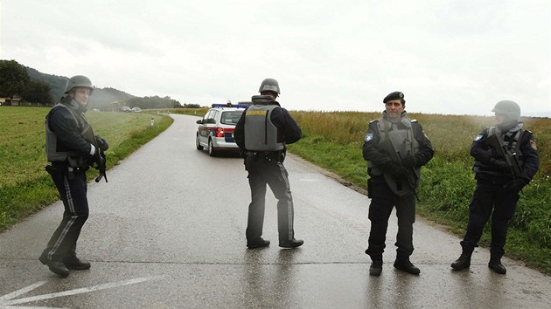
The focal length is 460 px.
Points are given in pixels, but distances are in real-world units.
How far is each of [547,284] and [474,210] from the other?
39.4 inches

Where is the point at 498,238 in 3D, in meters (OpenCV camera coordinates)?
(2.44, 0.92, 5.07)

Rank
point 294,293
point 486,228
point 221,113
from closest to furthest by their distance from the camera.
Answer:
point 294,293
point 486,228
point 221,113

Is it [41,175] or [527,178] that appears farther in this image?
[41,175]

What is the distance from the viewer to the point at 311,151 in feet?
55.2

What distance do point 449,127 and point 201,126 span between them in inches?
429

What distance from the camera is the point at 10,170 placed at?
12.4 metres

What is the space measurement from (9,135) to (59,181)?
30.7 meters

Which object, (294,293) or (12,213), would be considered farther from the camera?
(12,213)

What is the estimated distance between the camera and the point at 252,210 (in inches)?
221

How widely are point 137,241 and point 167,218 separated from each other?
123 cm

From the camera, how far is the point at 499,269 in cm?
491

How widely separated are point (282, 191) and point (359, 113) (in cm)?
2830

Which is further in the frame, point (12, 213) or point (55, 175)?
point (12, 213)

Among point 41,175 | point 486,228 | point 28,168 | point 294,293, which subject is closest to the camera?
point 294,293

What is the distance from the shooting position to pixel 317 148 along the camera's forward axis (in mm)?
17297

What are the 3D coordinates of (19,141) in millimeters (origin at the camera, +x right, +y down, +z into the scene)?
(-14361, -712, 26031)

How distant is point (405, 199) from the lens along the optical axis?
491 centimetres

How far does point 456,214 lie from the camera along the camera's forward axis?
7312mm

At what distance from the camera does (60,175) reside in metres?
4.54

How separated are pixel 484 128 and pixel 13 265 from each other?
5.21 meters

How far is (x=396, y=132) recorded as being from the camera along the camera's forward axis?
15.7ft

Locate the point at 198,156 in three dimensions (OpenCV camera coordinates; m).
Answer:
(-2.62, 0.07, 15.73)
